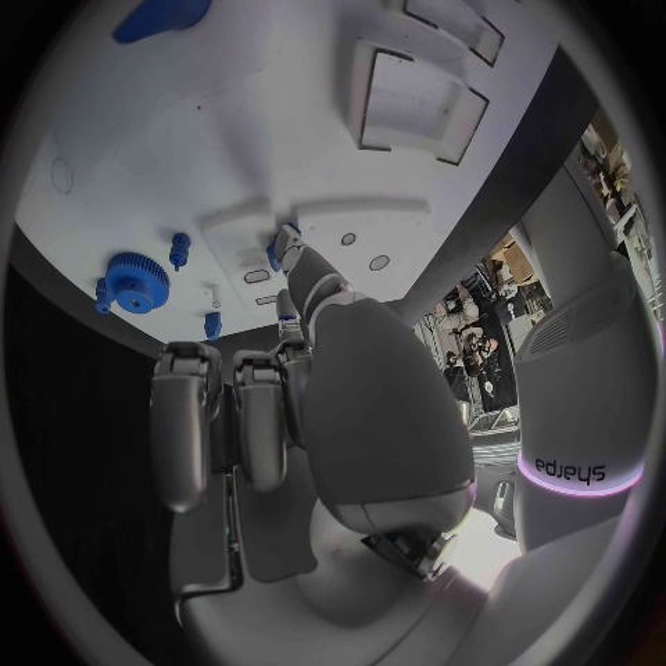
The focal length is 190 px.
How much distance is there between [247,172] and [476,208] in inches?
8.63

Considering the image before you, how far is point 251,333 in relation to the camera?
27.6cm

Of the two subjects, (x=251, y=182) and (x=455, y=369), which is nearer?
(x=251, y=182)

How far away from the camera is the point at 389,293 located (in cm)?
25.8

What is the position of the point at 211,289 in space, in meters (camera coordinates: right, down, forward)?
(-0.116, -0.034, 0.162)

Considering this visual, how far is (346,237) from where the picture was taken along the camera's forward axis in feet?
0.474

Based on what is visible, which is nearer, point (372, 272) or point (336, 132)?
point (336, 132)

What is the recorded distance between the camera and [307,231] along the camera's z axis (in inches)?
5.08

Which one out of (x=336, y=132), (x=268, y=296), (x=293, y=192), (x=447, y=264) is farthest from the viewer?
(x=447, y=264)

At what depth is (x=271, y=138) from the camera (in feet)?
0.249

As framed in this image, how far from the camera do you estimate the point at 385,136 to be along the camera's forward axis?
69mm

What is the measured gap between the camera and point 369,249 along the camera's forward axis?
6.40 inches

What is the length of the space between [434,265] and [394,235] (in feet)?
0.406

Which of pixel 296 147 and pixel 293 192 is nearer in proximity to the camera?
pixel 296 147

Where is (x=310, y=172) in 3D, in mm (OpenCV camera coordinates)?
(-11, -80, 99)

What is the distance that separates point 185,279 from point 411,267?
0.245 m

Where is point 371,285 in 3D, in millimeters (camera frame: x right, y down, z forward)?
(53, -46, 221)

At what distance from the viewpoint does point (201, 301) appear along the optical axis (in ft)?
0.565

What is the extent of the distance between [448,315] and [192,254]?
8.611ft

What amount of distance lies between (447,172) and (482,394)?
8.772 feet

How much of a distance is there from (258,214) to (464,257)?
0.904 feet

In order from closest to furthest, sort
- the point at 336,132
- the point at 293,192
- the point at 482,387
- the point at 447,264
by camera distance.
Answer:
1. the point at 336,132
2. the point at 293,192
3. the point at 447,264
4. the point at 482,387

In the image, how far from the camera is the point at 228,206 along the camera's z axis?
0.101m
